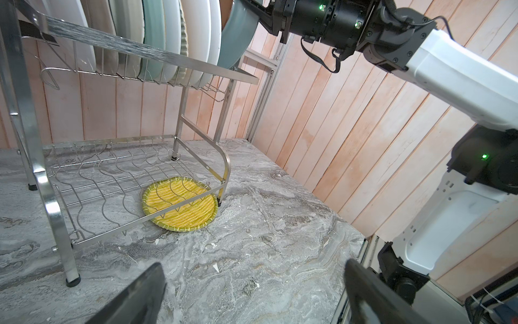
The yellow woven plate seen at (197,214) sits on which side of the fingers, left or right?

left

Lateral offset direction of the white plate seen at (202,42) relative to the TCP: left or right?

left

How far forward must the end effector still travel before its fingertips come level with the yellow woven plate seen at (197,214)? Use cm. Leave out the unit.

29.7

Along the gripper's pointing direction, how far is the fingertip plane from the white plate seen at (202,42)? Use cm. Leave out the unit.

25.0

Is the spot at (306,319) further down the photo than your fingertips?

yes

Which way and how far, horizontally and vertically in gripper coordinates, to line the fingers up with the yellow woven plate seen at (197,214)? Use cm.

13.7 left and 21.4 down

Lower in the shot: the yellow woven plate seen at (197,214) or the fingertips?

the fingertips

